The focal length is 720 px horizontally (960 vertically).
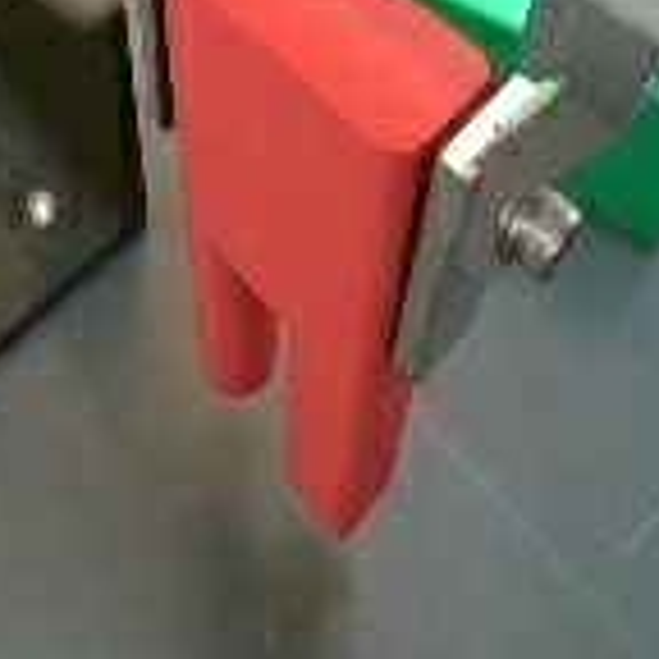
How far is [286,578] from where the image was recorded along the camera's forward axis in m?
0.214

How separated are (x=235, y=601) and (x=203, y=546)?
0.016 m

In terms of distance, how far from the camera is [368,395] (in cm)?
14.2

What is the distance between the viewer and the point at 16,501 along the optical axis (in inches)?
8.43

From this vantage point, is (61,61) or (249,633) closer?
(249,633)

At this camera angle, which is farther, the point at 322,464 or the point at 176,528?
the point at 176,528

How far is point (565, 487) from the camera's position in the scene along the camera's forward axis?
239 mm

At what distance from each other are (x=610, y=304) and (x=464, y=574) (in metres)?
0.104

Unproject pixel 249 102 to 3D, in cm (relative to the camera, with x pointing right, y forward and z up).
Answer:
(-1.4, 12.2, 2.9)

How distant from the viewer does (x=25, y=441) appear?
0.733ft

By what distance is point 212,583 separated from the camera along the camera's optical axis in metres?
0.211

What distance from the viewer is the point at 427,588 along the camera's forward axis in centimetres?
21.8

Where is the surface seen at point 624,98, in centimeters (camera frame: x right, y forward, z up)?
(3.6, 9.2, 2.1)

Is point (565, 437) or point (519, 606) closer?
point (519, 606)

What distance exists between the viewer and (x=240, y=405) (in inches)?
9.42

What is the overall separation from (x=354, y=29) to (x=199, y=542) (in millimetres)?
141

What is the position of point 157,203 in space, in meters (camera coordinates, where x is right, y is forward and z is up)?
(-0.067, 0.275, 0.037)

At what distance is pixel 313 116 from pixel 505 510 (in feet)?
0.494

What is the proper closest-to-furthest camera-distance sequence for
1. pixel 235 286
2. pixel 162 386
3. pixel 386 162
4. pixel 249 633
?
pixel 386 162 → pixel 235 286 → pixel 249 633 → pixel 162 386

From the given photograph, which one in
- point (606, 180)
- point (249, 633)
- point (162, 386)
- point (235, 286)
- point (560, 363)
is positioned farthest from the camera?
point (606, 180)

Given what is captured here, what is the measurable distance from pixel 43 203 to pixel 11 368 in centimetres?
4.9

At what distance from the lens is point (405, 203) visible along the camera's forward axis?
109 millimetres
